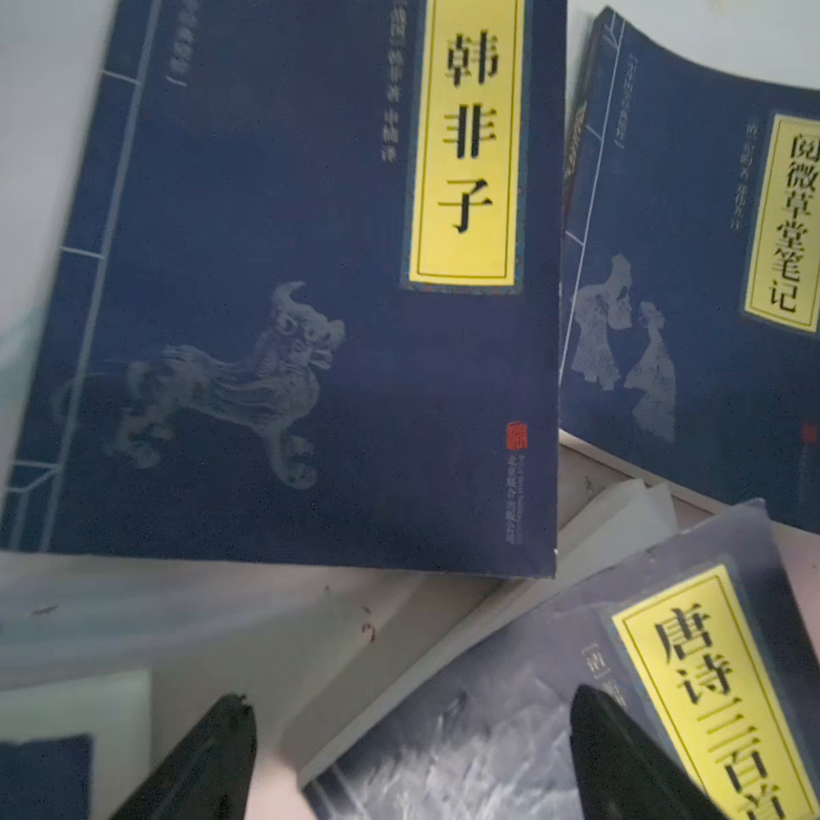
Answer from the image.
range to the yellow title strip at column 714, row 702 ... 12 centimetres
pre-approach fingertip alignment for the yellow title strip at column 714, row 702 ... Right 8 centimetres, down 3 centimetres
